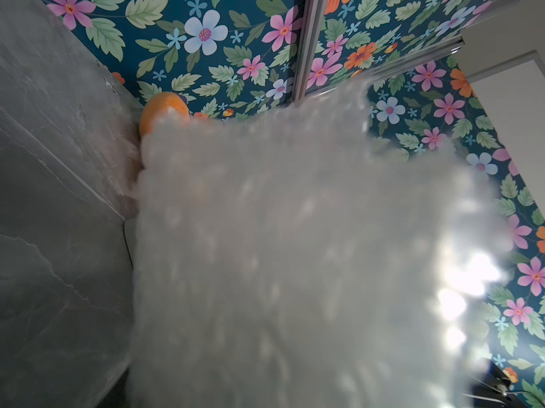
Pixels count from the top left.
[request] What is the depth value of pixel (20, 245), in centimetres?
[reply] Looks like 14.6 cm.
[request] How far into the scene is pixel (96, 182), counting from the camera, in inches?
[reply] 9.7 in or so.
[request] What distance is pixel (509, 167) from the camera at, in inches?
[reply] Estimated at 31.3 in.
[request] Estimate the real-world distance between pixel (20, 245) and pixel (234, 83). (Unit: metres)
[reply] About 0.522 m.
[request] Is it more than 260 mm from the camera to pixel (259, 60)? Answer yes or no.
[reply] Yes
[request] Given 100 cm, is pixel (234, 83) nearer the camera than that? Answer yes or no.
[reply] Yes
